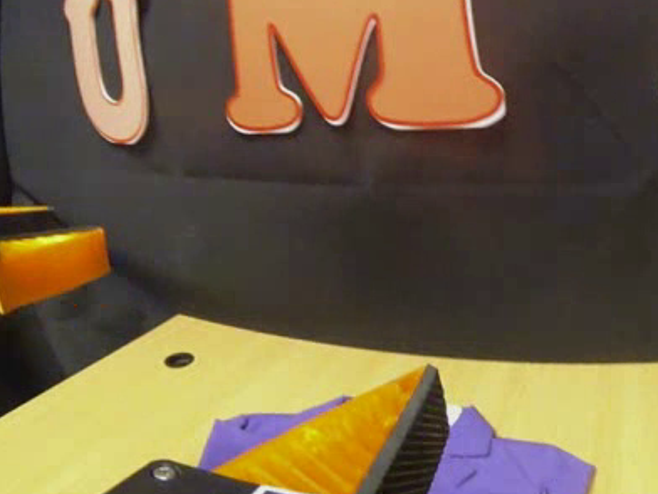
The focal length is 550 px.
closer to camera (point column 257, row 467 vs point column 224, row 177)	point column 257, row 467
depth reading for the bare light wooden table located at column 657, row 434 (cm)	48.0
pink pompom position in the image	not in view
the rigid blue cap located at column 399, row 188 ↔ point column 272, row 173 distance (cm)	not found
